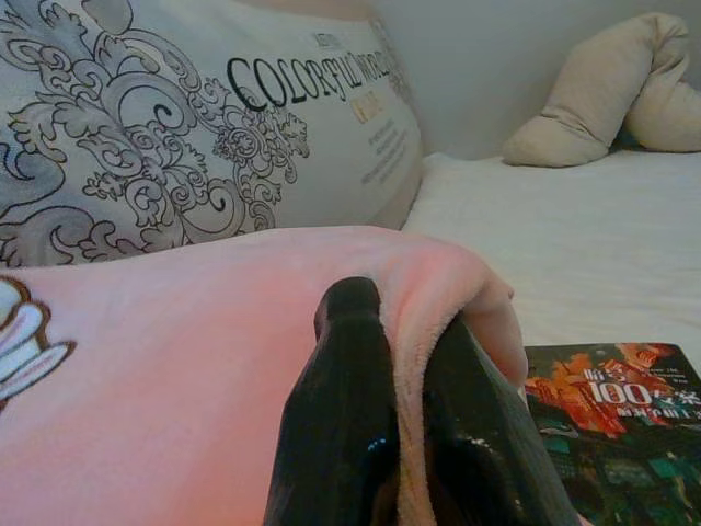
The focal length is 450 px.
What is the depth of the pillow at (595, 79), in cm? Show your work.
Physical span ≈ 27.6 cm
Edges: (590, 38), (605, 155)
Span in pixels = √((605 - 590)² + (155 - 38)²) = 118 px
Depth = focal length · physical span / span in pixels = 450 · 27.6 / 118 = 105.3 cm
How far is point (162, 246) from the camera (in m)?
0.323
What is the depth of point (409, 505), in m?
0.061
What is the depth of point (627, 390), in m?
0.378
